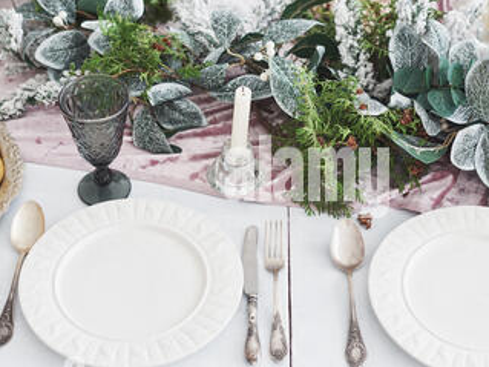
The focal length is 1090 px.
- Between the silver fork located at (x=275, y=267) and the silver spoon located at (x=348, y=264), how far is it?
- Just about 0.09 m.
- Let me know the depth of the white dinner plate located at (x=131, y=284).
- Depth: 1.32 m.
- Give me the depth of the silver spoon located at (x=348, y=264).
- That's 1.36 m.
- Give me the range from the camera to the silver knife located at (x=252, y=292).
- Its depth is about 1.32 m.
- Length of the straight line joining the white dinner plate located at (x=131, y=284) and the silver knife located at (x=252, y=292)?
- It comes to 0.15 m.
- Camera-to-surface at (x=221, y=25) range?
- Roughly 1.49 m from the viewpoint.
- What's the depth of the silver fork located at (x=275, y=267) in this frame?
- Around 1.36 m.
